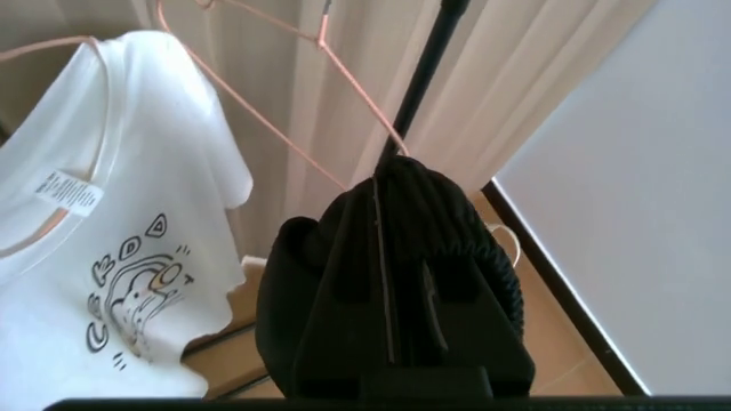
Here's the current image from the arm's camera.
the point at (524,89) camera distance = 1.092 metres
the point at (634,24) depth value = 1.037 metres
estimated depth of the point at (569,59) = 1.060 metres
